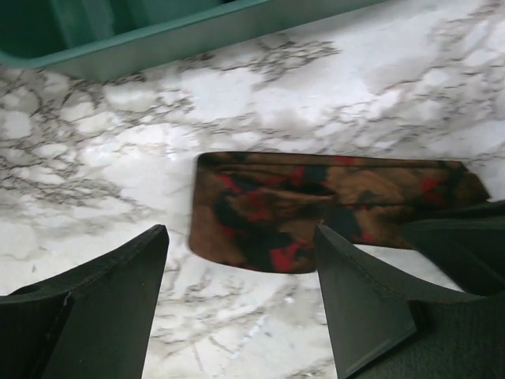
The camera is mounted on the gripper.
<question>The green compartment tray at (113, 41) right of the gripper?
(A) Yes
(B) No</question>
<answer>B</answer>
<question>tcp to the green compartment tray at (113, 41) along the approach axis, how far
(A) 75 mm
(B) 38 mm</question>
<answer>A</answer>
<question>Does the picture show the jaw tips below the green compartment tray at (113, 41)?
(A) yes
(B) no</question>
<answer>A</answer>
